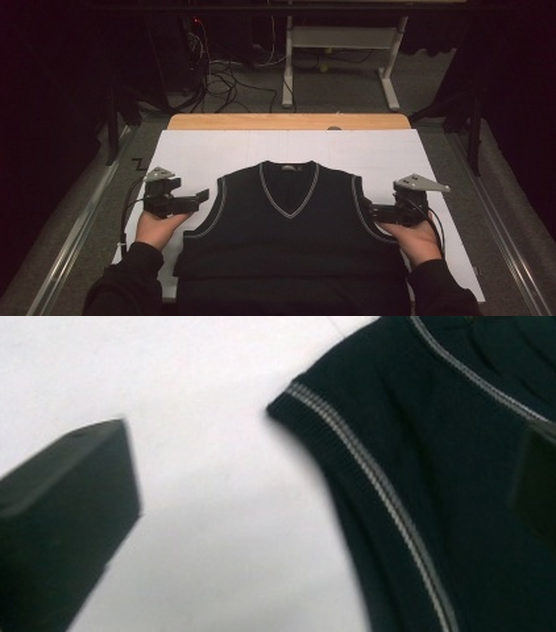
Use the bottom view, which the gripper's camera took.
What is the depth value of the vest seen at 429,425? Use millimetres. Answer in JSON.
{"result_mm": 207}

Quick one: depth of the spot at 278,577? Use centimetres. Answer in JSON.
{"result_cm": 16}

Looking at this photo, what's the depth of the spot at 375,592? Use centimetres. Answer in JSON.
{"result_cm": 16}

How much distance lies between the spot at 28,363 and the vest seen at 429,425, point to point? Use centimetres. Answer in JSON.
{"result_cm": 20}

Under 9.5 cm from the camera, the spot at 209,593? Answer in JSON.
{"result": false}

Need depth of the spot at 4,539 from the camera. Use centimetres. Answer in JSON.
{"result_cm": 6}

